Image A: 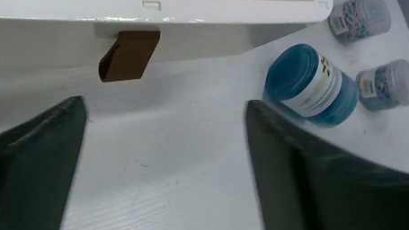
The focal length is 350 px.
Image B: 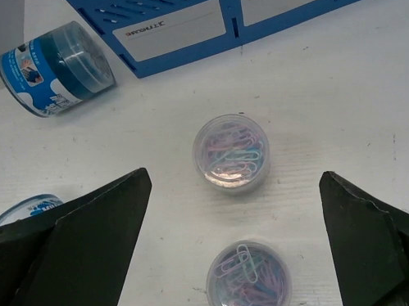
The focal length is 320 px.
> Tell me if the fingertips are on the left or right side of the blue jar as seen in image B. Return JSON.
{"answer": "right"}
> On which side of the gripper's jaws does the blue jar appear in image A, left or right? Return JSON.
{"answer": "right"}
